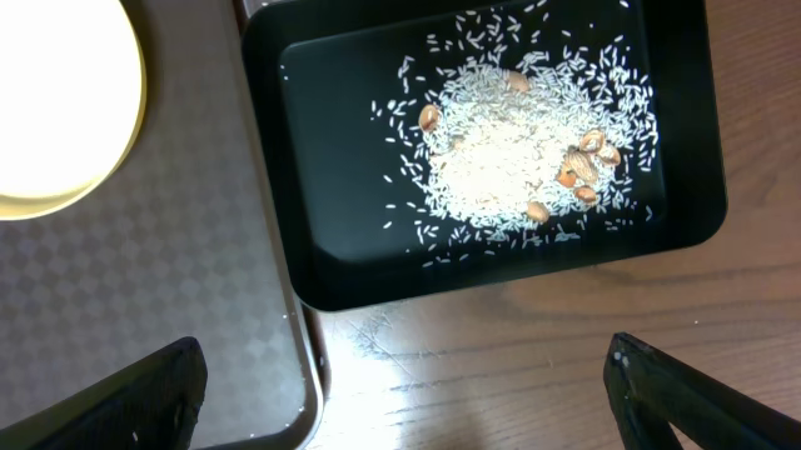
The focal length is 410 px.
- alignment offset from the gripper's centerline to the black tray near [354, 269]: Left: 3cm / down: 8cm.
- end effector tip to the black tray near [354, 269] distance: 19cm.
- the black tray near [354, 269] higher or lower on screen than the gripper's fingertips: Higher.
